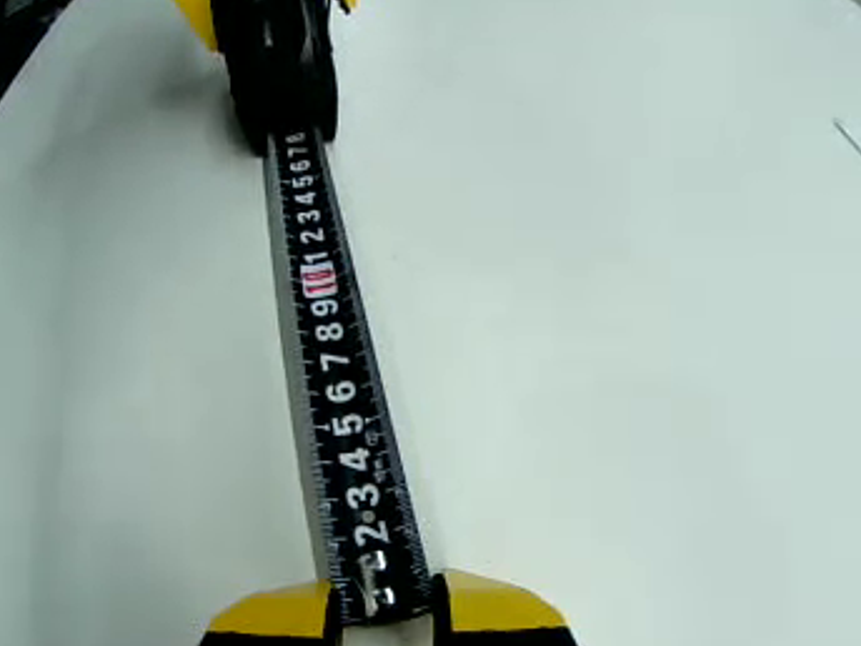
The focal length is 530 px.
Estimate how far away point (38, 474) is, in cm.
14.5
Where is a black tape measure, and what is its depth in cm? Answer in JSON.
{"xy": [369, 549], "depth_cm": 11.5}
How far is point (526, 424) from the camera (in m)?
0.148
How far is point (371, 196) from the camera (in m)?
0.201
